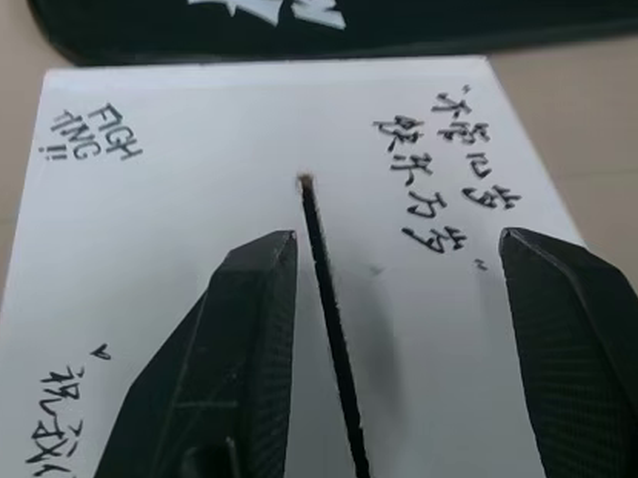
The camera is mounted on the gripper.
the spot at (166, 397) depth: 6 cm
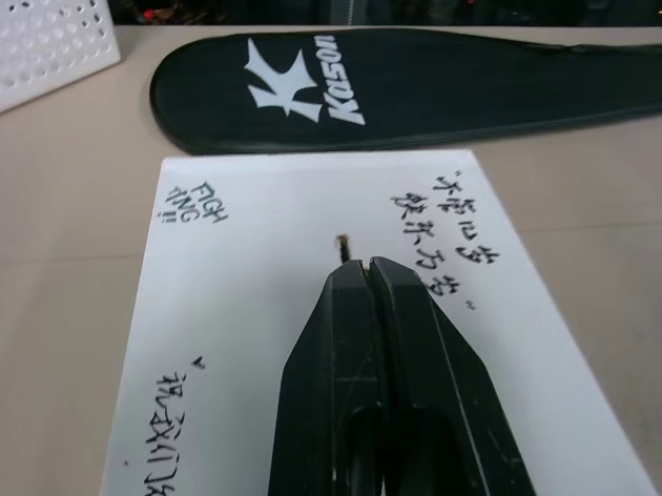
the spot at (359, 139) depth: 34 cm
